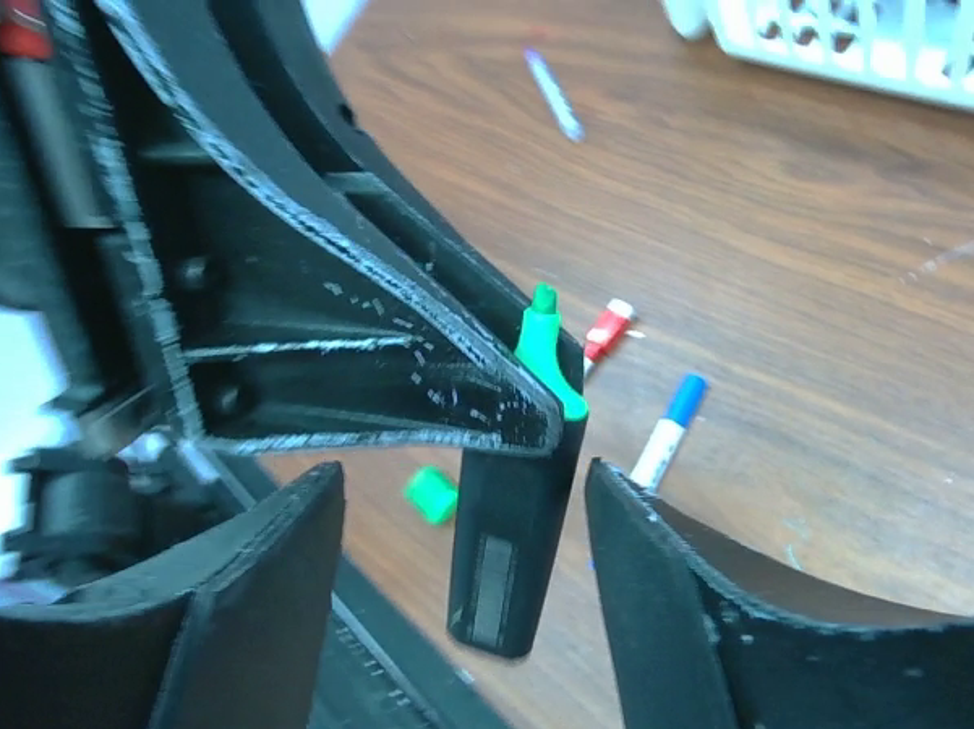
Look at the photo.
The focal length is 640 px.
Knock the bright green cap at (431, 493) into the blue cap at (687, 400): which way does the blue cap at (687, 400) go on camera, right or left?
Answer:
right
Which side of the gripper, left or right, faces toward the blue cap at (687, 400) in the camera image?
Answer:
right
